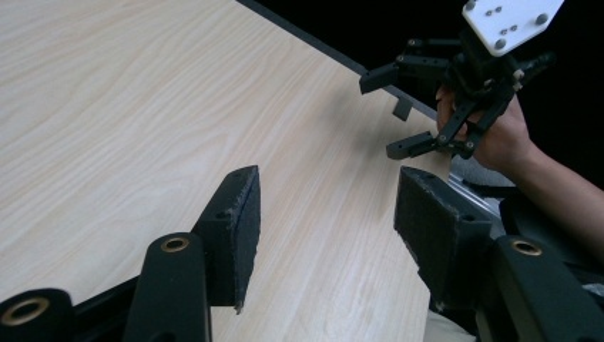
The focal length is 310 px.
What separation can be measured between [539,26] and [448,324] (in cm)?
31.1

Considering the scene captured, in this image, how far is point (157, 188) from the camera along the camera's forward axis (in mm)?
246

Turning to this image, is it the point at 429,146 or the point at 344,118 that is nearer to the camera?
the point at 429,146

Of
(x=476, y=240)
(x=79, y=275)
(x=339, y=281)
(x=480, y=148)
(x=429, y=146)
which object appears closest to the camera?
(x=476, y=240)

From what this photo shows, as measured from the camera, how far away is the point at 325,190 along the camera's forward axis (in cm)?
30.1

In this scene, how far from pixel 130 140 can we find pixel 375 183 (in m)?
0.237

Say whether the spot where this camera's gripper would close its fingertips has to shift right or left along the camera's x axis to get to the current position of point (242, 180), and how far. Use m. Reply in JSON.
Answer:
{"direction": "left", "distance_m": 0.027}

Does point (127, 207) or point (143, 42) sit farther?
point (143, 42)

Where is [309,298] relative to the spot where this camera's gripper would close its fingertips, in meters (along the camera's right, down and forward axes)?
(-0.004, 0.091, 0.125)

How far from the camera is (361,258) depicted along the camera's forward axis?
27.2cm

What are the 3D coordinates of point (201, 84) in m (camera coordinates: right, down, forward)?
(-0.107, -0.092, 0.327)

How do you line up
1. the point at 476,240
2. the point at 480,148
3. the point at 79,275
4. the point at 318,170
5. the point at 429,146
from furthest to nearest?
the point at 480,148, the point at 318,170, the point at 429,146, the point at 79,275, the point at 476,240

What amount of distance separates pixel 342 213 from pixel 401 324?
0.104 meters

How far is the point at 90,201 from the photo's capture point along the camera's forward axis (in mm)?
224

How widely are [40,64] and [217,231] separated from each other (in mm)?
314

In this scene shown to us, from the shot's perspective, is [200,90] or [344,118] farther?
[344,118]

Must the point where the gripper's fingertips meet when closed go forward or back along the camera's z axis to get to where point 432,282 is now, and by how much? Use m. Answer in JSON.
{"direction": "back", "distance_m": 0.034}

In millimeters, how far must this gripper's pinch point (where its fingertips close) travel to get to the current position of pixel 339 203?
188

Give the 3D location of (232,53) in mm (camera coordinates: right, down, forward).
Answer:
(-84, -143, 373)

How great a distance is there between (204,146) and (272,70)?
0.483 feet

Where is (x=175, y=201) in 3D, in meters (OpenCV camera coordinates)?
(-0.100, 0.024, 0.246)

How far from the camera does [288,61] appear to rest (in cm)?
39.5

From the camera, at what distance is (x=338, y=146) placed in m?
0.341

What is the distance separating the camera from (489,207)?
1.272m

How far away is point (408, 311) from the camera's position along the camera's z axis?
0.260 meters

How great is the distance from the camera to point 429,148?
283 millimetres

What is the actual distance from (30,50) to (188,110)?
0.477 feet
